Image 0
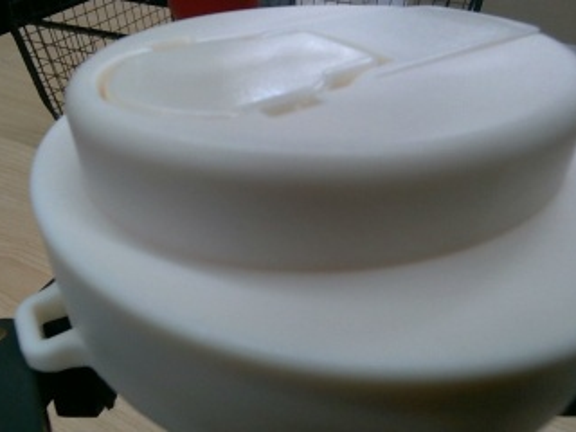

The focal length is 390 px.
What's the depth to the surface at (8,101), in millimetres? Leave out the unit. 393
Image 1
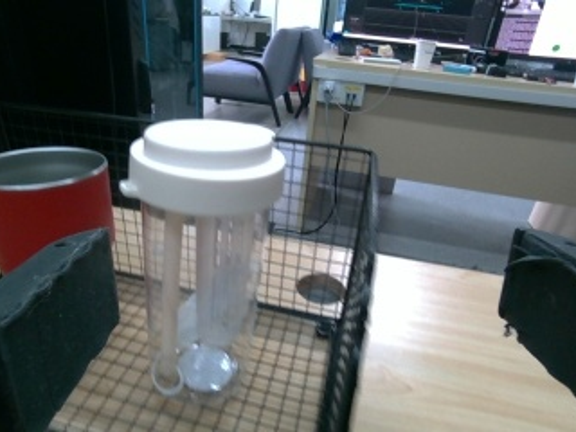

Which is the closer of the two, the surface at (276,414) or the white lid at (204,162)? white lid at (204,162)
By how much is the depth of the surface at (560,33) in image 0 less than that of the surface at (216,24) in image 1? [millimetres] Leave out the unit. 3162
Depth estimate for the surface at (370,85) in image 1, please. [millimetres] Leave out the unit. 1453
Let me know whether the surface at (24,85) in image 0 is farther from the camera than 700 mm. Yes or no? No
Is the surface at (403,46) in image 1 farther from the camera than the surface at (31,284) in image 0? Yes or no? Yes
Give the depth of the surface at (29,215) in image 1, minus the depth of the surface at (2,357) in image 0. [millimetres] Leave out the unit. 163
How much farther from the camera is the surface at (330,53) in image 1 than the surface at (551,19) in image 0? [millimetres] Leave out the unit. 306
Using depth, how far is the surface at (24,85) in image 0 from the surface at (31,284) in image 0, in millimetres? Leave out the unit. 294
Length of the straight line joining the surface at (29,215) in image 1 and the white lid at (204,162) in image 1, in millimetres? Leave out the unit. 123
